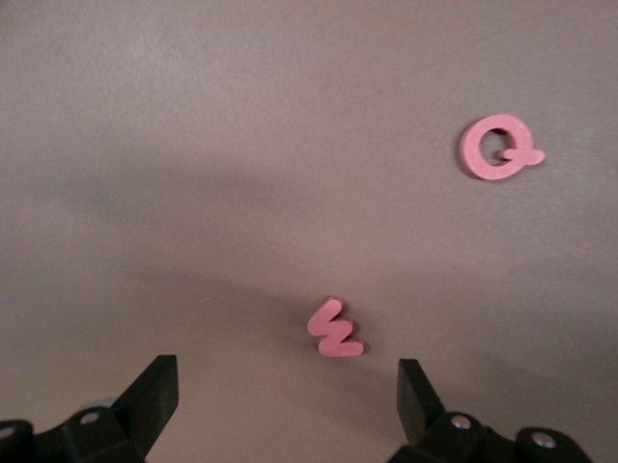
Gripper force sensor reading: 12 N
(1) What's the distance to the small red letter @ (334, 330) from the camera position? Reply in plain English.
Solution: The camera sees the small red letter @ (334, 330) at a depth of 8 inches.
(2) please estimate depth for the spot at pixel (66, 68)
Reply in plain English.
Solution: The photo places the spot at pixel (66, 68) at a depth of 8 inches.
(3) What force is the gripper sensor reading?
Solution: 12 N
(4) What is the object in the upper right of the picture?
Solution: A pink letter Q
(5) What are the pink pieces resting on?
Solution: A plain, light brownish surface
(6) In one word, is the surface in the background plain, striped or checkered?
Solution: Plain
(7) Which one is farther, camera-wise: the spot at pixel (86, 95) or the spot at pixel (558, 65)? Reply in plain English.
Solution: In terms of distance to the camera, between the spot at pixel (86, 95) and the spot at pixel (558, 65) the larger belongs to the spot at pixel (86, 95).
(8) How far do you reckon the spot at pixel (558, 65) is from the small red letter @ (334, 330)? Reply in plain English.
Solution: The small red letter @ (334, 330) lies at a distance from the spot at pixel (558, 65) of about 7 inches.
